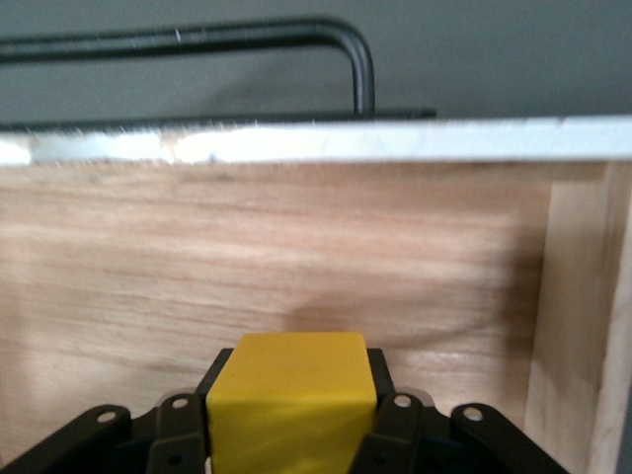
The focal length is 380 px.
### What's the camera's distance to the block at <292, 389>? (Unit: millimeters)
110

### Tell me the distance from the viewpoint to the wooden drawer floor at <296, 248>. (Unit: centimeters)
18

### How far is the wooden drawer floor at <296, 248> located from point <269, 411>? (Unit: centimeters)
8

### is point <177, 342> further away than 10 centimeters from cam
Yes.

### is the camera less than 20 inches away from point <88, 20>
Yes.

